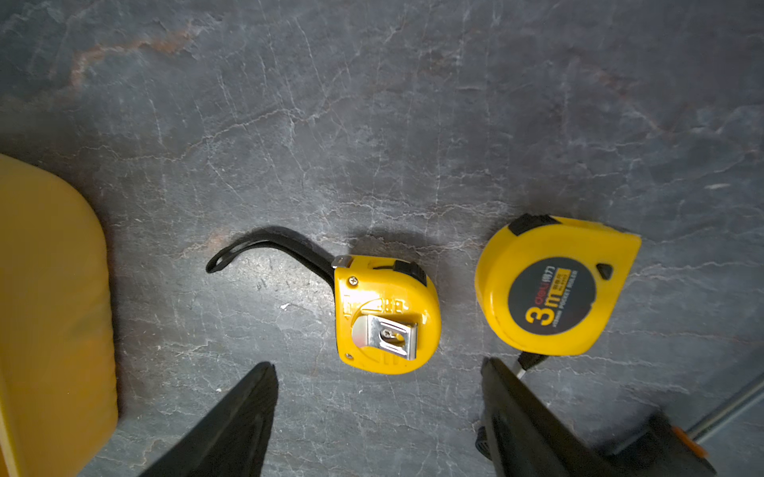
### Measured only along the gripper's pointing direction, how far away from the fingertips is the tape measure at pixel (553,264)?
It's 3.2 centimetres.

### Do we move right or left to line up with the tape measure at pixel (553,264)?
Right, that's it.

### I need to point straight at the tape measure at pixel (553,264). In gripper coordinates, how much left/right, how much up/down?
Move the gripper 7.2 centimetres to the right and 2.7 centimetres up.

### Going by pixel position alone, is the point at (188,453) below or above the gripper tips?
In the photo, the point at (188,453) is below the gripper tips.

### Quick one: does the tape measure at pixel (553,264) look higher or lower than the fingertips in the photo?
In the photo, the tape measure at pixel (553,264) appears higher than the fingertips.

